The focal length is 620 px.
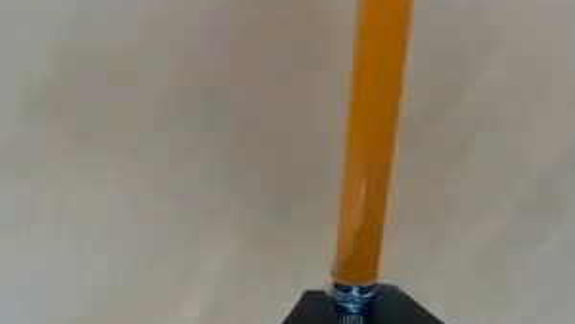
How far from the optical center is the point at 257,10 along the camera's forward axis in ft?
0.38

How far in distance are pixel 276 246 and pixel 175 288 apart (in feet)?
0.08

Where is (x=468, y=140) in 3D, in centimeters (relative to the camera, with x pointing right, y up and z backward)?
(3.4, 0.4, -11.9)

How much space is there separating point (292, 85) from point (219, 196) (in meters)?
0.03

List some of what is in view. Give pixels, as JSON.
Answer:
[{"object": "orange pencil", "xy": [380, 66]}]

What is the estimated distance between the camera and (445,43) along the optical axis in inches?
4.55

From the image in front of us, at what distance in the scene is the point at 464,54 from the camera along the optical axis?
11.6 cm

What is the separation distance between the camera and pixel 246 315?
13.1 centimetres

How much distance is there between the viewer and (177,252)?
0.13 meters

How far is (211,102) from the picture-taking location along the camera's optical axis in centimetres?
11.9

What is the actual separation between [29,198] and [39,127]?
0.050ft

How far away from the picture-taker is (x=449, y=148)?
12.0cm

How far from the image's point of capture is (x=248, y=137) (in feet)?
0.40

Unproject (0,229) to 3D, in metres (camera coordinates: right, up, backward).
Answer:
(-0.060, -0.014, -0.128)

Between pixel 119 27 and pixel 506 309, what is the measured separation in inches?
3.75
